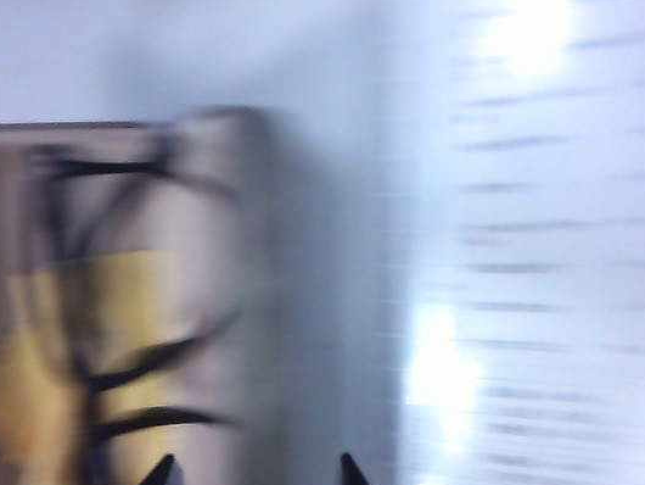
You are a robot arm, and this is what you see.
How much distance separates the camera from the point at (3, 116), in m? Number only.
0.20
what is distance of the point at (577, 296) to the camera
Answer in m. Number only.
0.14
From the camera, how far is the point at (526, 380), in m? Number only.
0.15
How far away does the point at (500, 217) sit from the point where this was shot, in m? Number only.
0.14
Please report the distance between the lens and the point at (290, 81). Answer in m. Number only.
0.16
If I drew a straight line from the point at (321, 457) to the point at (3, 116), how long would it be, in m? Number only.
0.16
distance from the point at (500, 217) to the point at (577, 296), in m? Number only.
0.03
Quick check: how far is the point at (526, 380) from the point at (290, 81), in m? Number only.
0.11
